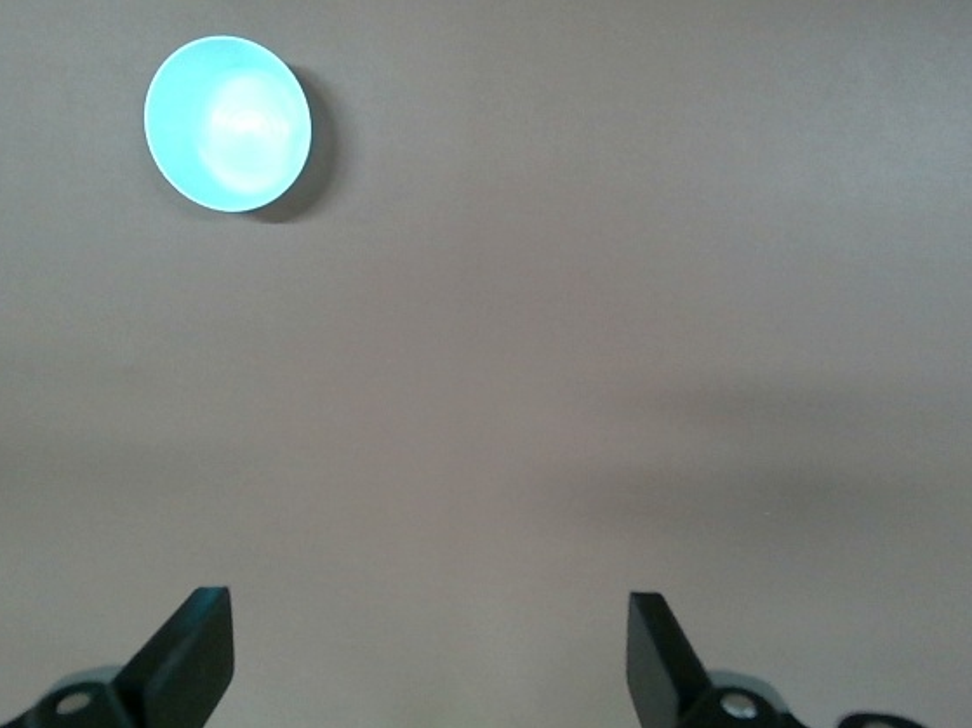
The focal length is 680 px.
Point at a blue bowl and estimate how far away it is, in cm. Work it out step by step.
Location: (226, 115)
Opposite edges: (227, 37), (227, 211)
Size in the image = 211 - 37 = 174 px
Physical size ≈ 12.1 cm
Depth = focal length × physical size / size in the image = 680 × 12.1 / 174 = 47.3 cm
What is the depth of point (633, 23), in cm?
49.7
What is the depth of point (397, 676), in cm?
61.9
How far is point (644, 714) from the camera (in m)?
0.13
